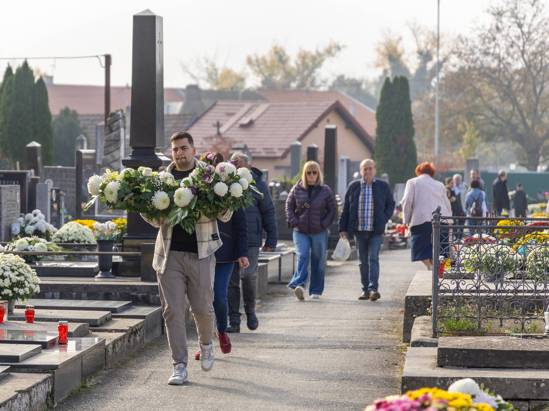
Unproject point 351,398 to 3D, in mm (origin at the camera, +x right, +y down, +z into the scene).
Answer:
(529, 1338, 11699)

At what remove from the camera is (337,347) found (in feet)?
50.9

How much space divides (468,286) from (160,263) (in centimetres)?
314

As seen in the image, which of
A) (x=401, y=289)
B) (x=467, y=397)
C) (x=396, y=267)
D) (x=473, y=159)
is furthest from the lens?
(x=473, y=159)

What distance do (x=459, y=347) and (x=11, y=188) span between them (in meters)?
17.8

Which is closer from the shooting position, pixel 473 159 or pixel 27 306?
pixel 27 306

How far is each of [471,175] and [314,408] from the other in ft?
91.6

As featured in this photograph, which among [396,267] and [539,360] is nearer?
[539,360]

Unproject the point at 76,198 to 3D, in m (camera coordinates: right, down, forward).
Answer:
(-5.08, -0.19, 43.28)

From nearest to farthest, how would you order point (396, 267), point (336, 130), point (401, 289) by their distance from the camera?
1. point (401, 289)
2. point (396, 267)
3. point (336, 130)

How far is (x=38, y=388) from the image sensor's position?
1046 centimetres

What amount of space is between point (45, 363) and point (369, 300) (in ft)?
36.6

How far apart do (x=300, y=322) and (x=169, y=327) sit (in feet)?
19.6

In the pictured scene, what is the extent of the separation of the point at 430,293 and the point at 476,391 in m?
8.92

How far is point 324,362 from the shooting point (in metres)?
14.1

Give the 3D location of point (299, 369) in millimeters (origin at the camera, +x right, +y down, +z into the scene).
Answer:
(197, 1308, 13470)

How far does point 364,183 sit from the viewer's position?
852 inches

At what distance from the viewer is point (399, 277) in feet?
92.3

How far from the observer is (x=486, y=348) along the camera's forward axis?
448 inches

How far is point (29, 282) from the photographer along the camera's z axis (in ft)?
48.6

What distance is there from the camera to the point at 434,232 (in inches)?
530

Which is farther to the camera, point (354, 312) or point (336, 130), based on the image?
point (336, 130)

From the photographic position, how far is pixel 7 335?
12588 mm
